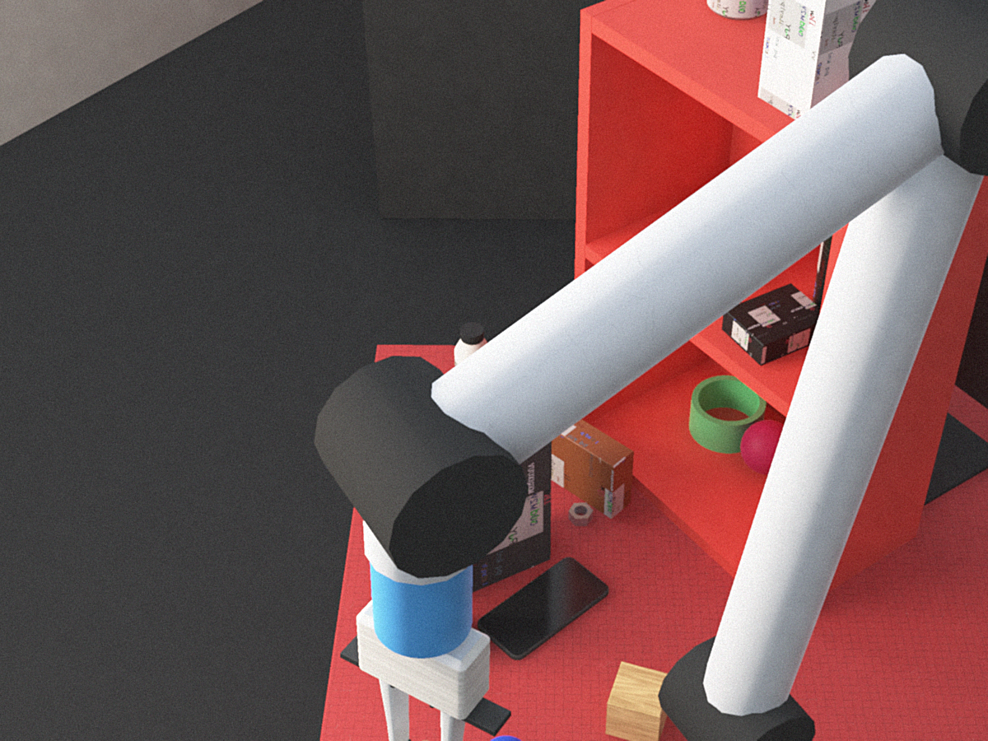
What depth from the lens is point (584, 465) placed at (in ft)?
5.848

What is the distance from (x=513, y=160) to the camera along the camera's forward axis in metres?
3.483

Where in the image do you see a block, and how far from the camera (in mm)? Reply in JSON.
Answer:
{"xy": [636, 704], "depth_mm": 1534}

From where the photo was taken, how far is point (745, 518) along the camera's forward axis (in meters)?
1.775

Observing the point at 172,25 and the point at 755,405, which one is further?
the point at 172,25

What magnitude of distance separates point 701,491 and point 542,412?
92.0cm

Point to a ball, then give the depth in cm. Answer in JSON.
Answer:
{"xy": [761, 445], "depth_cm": 178.6}

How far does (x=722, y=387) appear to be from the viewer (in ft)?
6.218

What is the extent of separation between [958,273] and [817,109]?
0.582 m

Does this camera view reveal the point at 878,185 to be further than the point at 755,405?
No

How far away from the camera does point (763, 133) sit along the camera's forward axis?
1.362 meters

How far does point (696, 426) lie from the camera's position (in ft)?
6.104

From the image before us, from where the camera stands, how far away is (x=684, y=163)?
1730mm

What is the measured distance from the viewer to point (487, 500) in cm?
92.0

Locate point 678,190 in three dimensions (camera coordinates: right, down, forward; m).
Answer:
(0.217, -0.211, 1.751)

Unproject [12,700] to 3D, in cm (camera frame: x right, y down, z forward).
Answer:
(-83.2, 57.0, 258.0)

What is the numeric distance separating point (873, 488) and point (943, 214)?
0.683m

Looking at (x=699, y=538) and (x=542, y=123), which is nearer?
(x=699, y=538)

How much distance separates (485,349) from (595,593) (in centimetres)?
81.7
